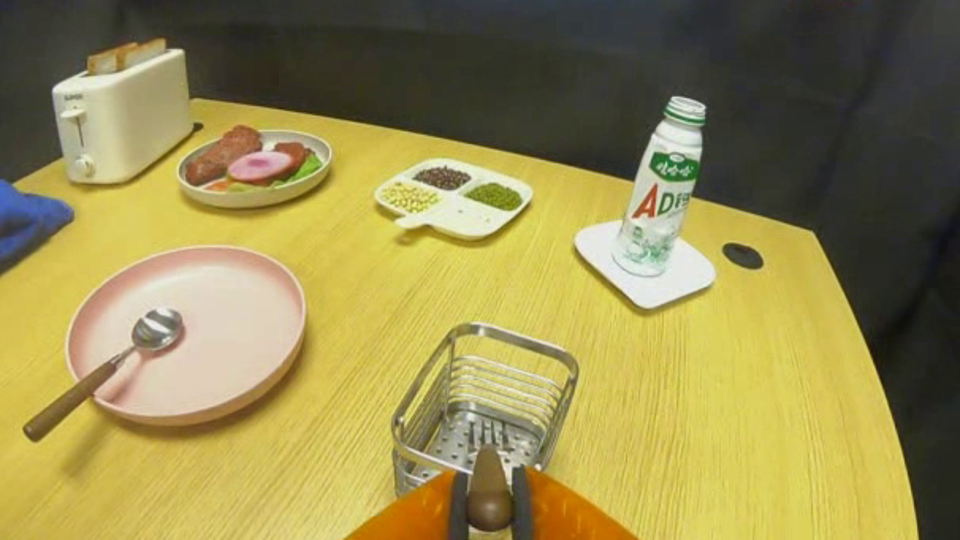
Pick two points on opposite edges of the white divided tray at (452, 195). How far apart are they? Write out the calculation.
Actual span ~ 17.4 cm
Edges: (379, 186), (524, 210)
Span in pixels = sqrt((524 - 379)**2 + (210 - 186)**2) = 147 px
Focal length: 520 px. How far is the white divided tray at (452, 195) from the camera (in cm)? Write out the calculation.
Depth = focal length * actual span / span in pixels = 520 * 17.4 / 147 = 61.6 cm
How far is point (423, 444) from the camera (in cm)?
29.9
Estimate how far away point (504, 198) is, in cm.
60.1
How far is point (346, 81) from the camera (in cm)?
78.5
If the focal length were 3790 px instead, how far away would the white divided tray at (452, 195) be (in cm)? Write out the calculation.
Depth = focal length * actual span / span in pixels = 3790 * 17.4 / 147 = 448.6 cm
